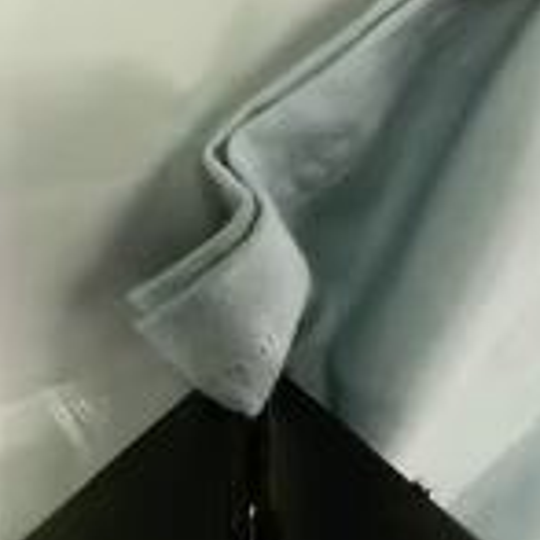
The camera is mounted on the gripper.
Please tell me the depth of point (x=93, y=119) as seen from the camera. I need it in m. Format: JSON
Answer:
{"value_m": 0.132}
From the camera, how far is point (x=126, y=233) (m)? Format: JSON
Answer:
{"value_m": 0.146}
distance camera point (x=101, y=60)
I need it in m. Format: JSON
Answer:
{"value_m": 0.128}
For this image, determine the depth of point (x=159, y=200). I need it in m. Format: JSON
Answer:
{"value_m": 0.146}
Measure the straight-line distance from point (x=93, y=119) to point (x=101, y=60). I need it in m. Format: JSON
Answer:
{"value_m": 0.009}
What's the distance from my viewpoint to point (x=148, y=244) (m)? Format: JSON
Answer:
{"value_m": 0.149}
